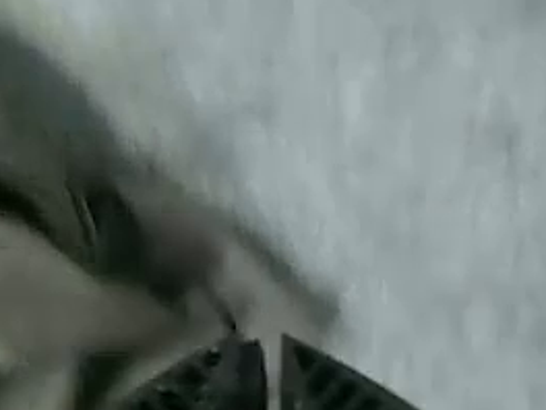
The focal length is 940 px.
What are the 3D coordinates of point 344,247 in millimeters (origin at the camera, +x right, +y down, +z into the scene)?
(18, 10, 231)

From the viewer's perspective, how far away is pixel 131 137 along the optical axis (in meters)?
0.233

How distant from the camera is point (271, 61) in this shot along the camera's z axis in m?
0.228

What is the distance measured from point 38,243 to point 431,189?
0.306 ft

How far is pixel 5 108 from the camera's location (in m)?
0.235

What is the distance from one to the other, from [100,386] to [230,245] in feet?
0.149

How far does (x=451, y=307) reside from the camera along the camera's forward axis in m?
0.230

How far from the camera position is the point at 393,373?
0.234 meters

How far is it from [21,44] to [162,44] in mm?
35

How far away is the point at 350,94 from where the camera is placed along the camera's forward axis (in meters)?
0.227

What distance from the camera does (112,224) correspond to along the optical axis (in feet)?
0.773

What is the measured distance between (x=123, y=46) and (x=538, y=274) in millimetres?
116

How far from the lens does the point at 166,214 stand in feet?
0.771

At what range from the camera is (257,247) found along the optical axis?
0.766 ft

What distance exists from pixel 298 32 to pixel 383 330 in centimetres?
7.6

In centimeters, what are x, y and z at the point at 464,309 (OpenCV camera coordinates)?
(4.7, 2.6, 23.0)

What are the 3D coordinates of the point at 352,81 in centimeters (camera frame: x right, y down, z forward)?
(1.9, -3.0, 22.7)
